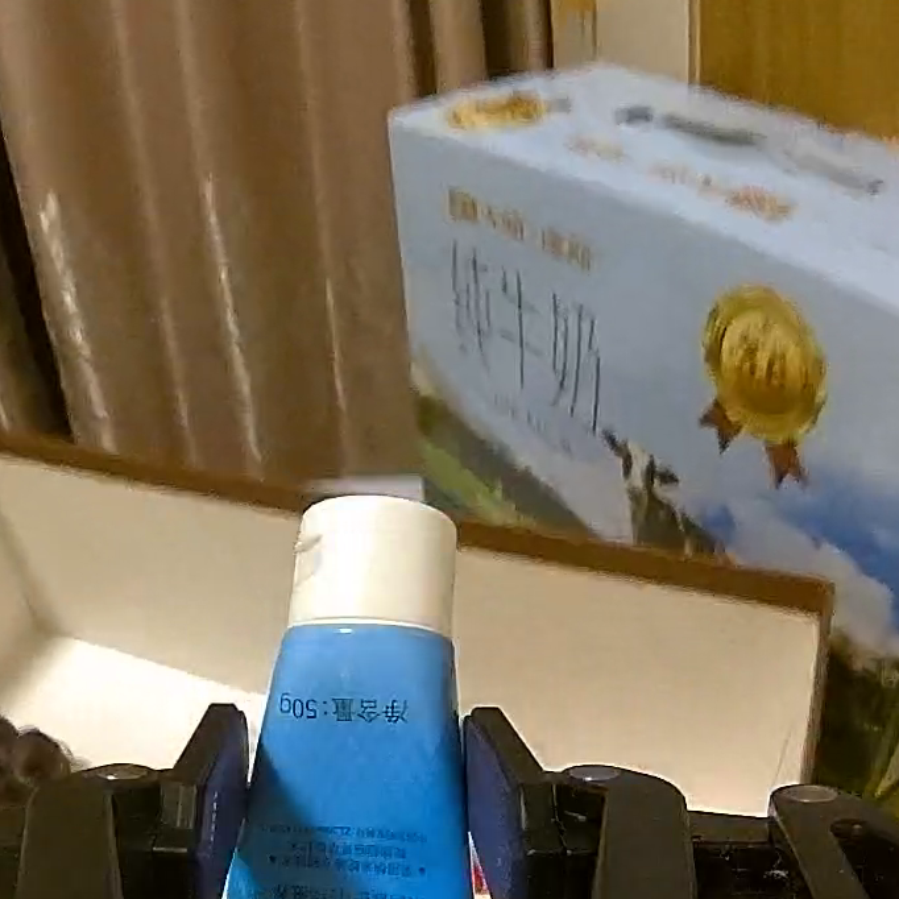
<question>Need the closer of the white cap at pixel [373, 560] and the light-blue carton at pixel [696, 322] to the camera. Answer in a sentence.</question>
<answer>For the white cap at pixel [373, 560] versus the light-blue carton at pixel [696, 322], closer to the camera is the white cap.</answer>
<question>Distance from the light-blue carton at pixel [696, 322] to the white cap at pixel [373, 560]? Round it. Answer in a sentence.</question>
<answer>Going straight from the white cap at pixel [373, 560] to the light-blue carton at pixel [696, 322] covers 18 centimeters.</answer>
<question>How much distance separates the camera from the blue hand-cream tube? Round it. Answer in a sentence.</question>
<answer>In this image, the depth of the blue hand-cream tube is roughly 12 centimeters.</answer>
